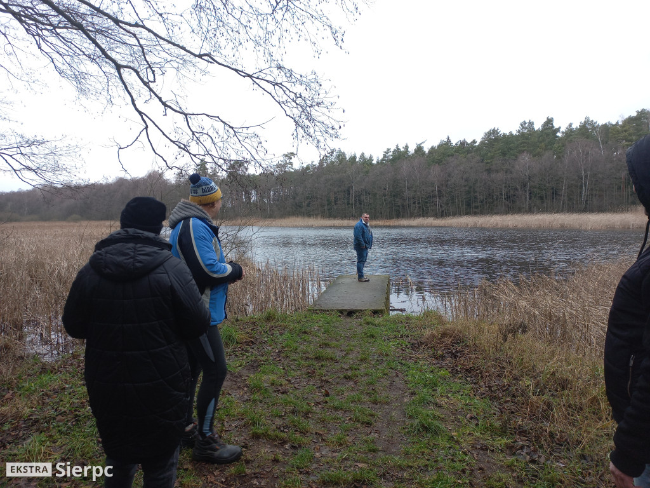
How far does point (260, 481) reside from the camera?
249cm

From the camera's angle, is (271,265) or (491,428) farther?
(271,265)

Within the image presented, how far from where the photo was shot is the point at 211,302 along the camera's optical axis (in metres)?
2.47

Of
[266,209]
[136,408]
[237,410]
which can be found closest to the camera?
[136,408]

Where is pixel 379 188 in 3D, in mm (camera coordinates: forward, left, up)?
(61812, -9186, 9292)

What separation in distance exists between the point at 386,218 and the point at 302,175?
184 ft

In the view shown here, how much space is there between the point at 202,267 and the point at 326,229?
4215 centimetres

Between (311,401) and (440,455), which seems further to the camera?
(311,401)

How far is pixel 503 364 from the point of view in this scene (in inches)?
176

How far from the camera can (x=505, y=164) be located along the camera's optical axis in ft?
188

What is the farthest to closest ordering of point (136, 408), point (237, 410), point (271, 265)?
point (271, 265), point (237, 410), point (136, 408)

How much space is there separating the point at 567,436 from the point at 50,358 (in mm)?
6363

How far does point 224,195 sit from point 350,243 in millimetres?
20374

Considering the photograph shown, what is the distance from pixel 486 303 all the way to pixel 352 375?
4669 millimetres

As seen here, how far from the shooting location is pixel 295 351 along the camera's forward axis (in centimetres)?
502

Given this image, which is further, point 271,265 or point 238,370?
point 271,265

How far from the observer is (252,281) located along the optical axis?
8.94 m

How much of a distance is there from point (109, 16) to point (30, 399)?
14.8 feet

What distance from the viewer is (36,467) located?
259cm

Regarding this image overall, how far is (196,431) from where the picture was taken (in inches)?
104

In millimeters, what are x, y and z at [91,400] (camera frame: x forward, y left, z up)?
(1621, 1026, -687)

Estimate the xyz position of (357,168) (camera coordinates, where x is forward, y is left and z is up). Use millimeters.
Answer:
(65250, -5773, 13396)

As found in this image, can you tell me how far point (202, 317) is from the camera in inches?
71.5
